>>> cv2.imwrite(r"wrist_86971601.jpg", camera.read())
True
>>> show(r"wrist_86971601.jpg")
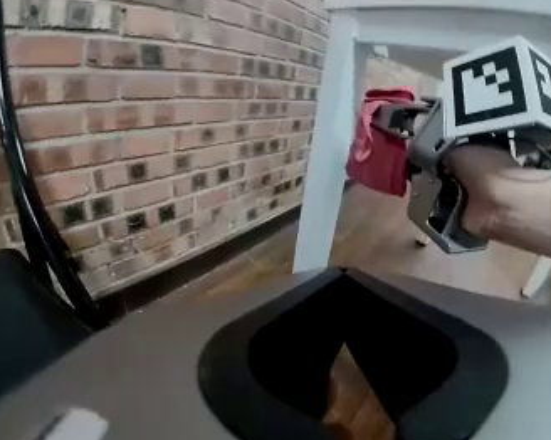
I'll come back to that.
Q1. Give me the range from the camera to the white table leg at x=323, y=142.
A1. 388 mm or so.

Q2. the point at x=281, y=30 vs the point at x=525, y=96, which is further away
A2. the point at x=281, y=30

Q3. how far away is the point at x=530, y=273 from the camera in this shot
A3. Looks like 824 mm.

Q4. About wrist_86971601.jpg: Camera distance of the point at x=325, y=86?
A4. Looks like 354 mm.

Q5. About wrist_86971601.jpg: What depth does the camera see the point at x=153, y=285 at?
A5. 701 mm from the camera.

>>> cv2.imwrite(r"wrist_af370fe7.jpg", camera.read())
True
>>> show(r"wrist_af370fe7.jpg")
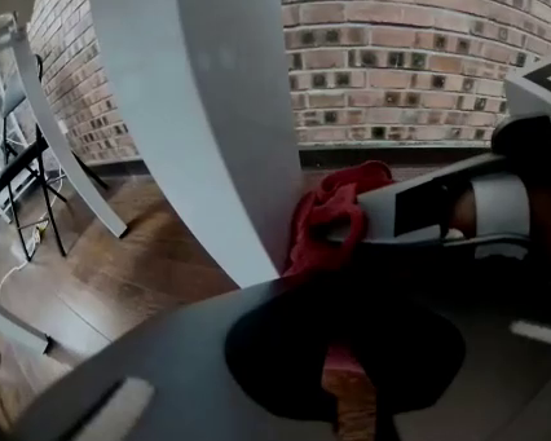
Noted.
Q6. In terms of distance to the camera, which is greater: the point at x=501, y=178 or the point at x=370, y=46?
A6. The point at x=370, y=46 is deeper.

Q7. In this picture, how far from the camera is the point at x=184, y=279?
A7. About 520 mm.

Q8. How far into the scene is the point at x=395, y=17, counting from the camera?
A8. The camera is 251 mm from the point at x=395, y=17.

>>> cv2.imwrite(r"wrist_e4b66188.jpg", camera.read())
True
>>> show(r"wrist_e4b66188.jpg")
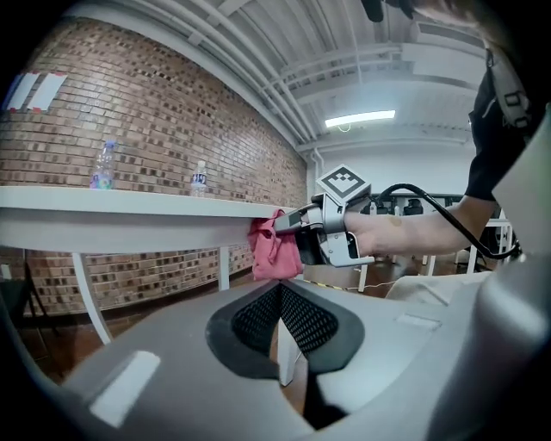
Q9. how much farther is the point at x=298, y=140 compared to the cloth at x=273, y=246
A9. It's 2541 mm deeper.

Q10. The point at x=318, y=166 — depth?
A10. 3041 mm, roughly.

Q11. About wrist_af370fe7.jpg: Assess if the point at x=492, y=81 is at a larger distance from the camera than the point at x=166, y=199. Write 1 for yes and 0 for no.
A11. 0

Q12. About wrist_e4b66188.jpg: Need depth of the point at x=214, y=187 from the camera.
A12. Estimated at 1179 mm.

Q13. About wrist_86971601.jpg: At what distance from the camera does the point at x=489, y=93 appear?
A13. Roughly 110 mm from the viewpoint.

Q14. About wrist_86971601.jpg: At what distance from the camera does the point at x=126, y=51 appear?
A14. I'd estimate 391 mm.

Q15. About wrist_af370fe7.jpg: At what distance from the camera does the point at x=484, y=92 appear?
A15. I'd estimate 285 mm.

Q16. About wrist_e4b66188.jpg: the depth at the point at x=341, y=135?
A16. About 2491 mm.

